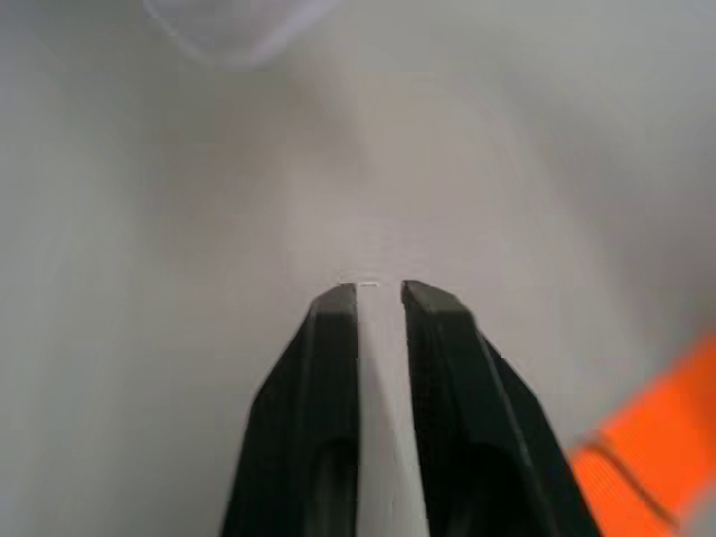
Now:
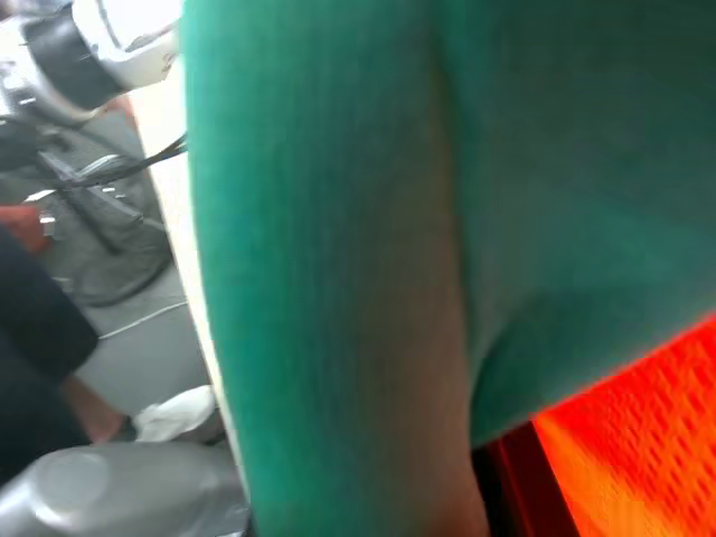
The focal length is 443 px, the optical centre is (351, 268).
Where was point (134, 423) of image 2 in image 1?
out of view
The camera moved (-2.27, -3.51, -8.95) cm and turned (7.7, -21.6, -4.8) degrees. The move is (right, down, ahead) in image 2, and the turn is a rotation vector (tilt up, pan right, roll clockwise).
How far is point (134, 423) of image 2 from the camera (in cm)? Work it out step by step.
Same point in image 1: out of view, so can't triangulate
Depth: about 90.9 cm
